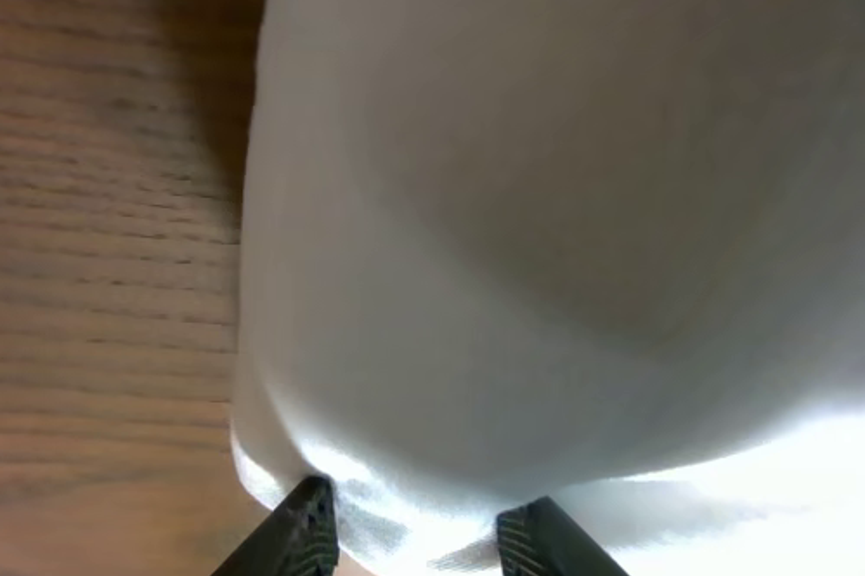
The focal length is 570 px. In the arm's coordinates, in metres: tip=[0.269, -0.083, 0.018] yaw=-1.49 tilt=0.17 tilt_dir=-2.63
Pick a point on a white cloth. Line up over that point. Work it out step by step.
White cloth: at (607, 214)
Going straight down, the gripper lands at: (406, 460)
Gap right in the picture ~ 0.035 m
Gap up in the picture ~ 0.040 m
Picture right, in the arm's axes = (cos(yaw), sin(yaw)) = (cos(-1.49), sin(-1.49)) = (0.081, -0.997)
Picture up, in the arm's axes = (-sin(yaw), cos(yaw)) = (0.997, 0.081)
Move = gap right * picture right + gap up * picture up = 0.035 * (0.081, -0.997) + 0.040 * (0.997, 0.081) = (0.043, -0.032) m
Goal = tip + move = (0.269, -0.083) + (0.043, -0.032) = (0.312, -0.115) m
Length of the move = sqrt(0.043**2 + (-0.032)**2) = 0.054 m
Lined up before the move (within 0.02 m)? 0.054 >= 0.02, so no
